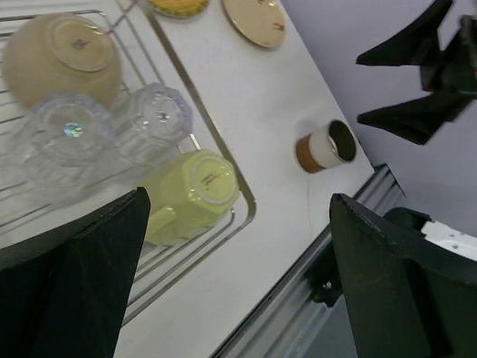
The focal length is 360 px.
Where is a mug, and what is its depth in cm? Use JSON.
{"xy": [193, 191], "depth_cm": 31.3}
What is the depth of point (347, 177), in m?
0.714
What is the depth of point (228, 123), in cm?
55.5
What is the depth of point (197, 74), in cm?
54.7
